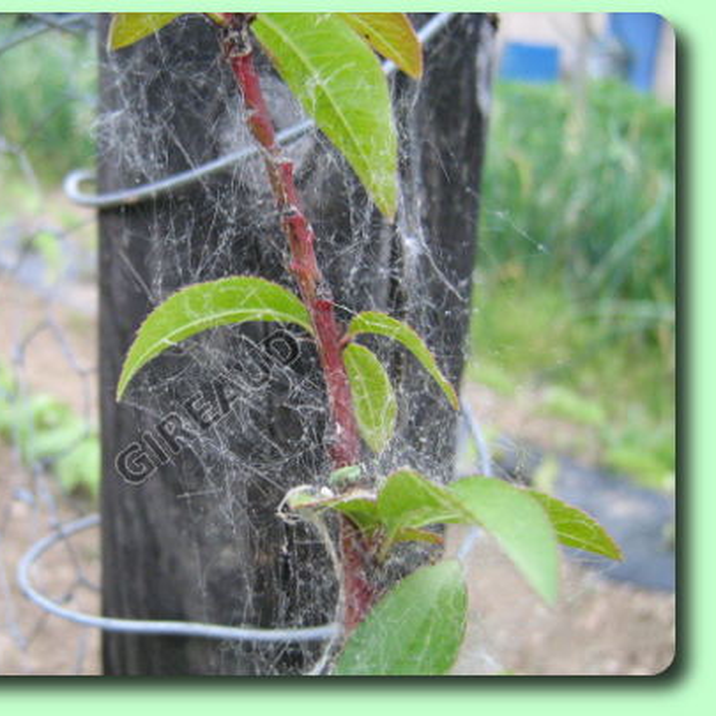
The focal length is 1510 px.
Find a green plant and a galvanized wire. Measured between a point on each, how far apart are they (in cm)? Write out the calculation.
Green plant: pixel (349, 363), depth ≈ 35.9 cm
Galvanized wire: pixel (211, 165), depth ≈ 39.2 cm
Offset across the image ≈ 6.1 cm
Depth offset = 39.2 - 35.9 = 3.3 cm
Distance = √(offset across the image² + depth offset²) = √(6.1² + 3.3²) = 6.9 cm
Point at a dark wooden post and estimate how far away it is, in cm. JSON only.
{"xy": [258, 441], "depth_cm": 39.1}
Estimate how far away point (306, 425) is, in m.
0.384
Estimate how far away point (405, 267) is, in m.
0.396
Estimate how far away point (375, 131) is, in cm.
34.9
